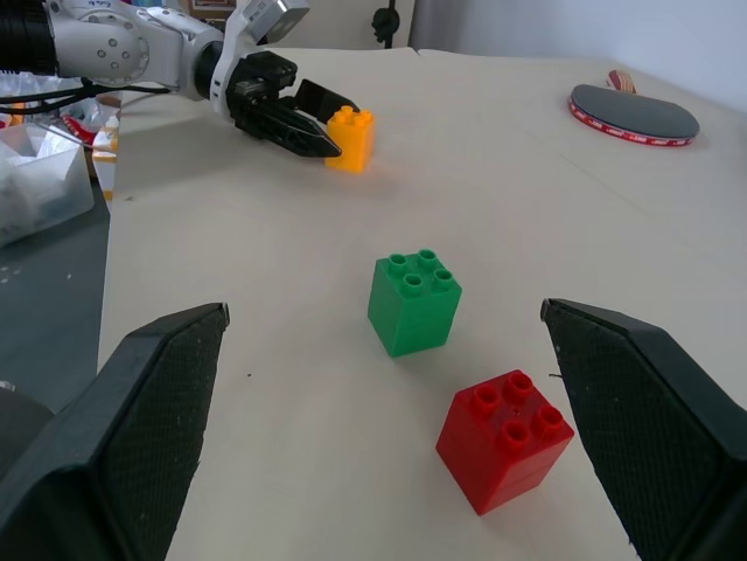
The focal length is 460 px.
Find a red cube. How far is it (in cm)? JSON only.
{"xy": [504, 437], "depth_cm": 15.4}
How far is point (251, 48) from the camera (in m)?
0.358
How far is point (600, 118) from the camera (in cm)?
51.1
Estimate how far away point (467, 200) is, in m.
0.356
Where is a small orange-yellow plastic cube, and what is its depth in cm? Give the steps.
Location: (351, 129)
Edge pixels: (343, 170), (355, 112)
Size in pixels = sqrt((355 - 343)^2 + (170 - 112)^2) = 59 px
Real size: about 4.4 cm
Depth = focal length * real size / size in pixels = 460 * 4.4 / 59 = 34.3 cm
